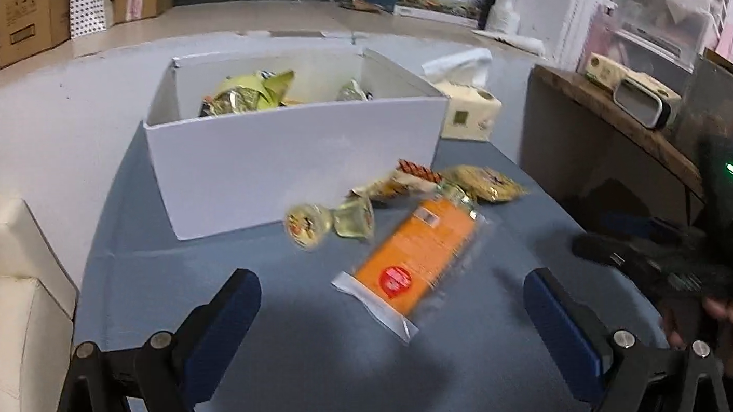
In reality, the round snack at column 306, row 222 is 4.0 cm wide.
